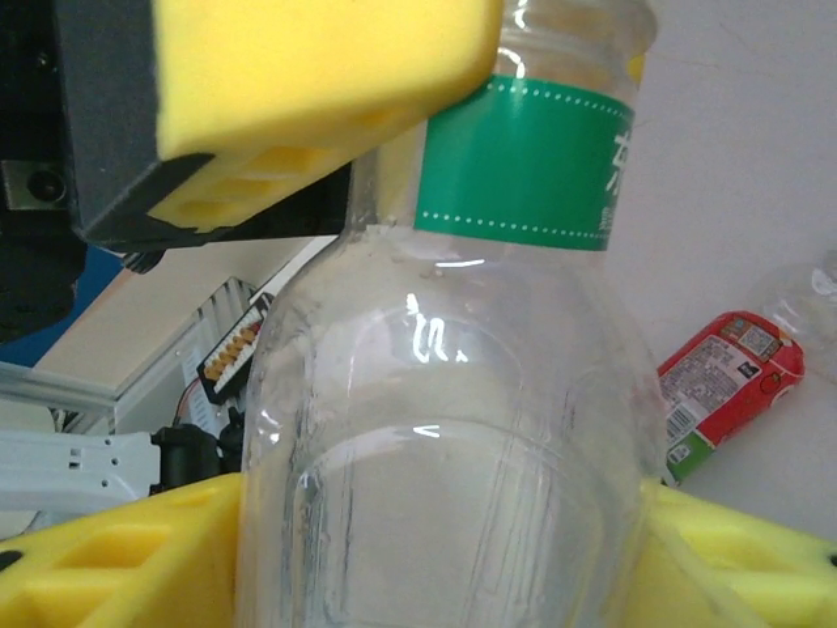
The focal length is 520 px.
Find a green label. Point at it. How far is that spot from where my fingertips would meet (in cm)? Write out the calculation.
Where the fingertips would meet: at (423, 497), depth ≈ 9.4 cm
Green label: at (525, 160), depth ≈ 6.3 cm
Forward = object depth − fingertip depth = 6.3 − 9.4 = -3.1 cm
Right of the fingertips ≈ 1.2 cm
Down from the fingertips ≈ -5.3 cm
Total distance = √(forward² + right² + down²) = √((-3.1)² + 1.2² + (-5.3)²) = 6.3 cm
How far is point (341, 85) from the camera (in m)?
0.057
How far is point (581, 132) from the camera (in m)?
0.064
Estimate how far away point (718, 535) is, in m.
0.070
